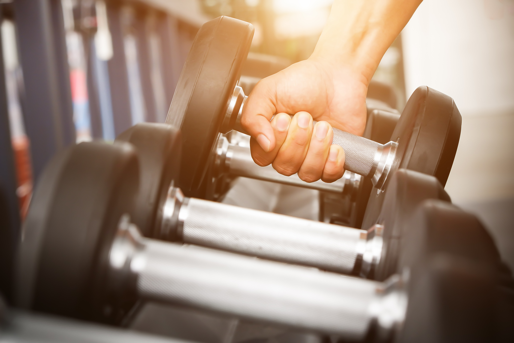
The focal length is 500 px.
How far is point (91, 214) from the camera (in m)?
0.292
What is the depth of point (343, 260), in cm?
37.9
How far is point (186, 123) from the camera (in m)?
0.433
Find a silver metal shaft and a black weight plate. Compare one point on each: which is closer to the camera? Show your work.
Silver metal shaft: at (269, 235), depth ≈ 38.5 cm
Black weight plate: at (207, 91), depth ≈ 42.7 cm
Compare the depths: 38.5 < 42.7
Answer: silver metal shaft
